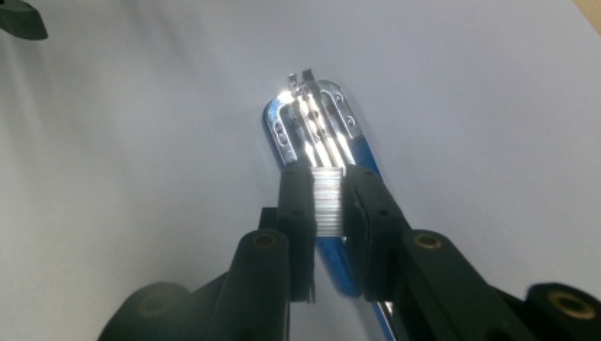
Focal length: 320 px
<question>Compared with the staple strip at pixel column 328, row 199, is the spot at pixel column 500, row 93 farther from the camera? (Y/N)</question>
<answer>Y</answer>
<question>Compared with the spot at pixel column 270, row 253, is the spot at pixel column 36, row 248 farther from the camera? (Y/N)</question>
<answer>Y</answer>
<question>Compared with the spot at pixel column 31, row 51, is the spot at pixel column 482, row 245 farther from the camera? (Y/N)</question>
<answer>N</answer>
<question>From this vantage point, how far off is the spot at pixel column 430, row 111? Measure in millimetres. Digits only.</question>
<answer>216</answer>
